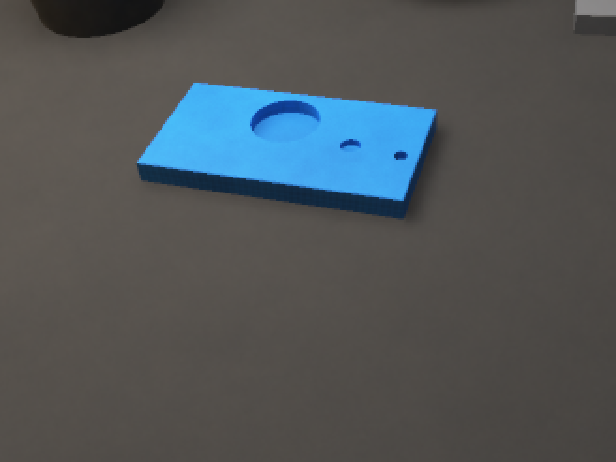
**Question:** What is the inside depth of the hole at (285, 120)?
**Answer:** ~0.8 cm

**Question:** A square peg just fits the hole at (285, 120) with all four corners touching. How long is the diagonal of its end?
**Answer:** ~3.7 cm

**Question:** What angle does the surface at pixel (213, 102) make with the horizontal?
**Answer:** ~0°

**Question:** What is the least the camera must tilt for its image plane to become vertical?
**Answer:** ~42°

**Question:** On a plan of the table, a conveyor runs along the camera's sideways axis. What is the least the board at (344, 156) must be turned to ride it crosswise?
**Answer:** ~67°

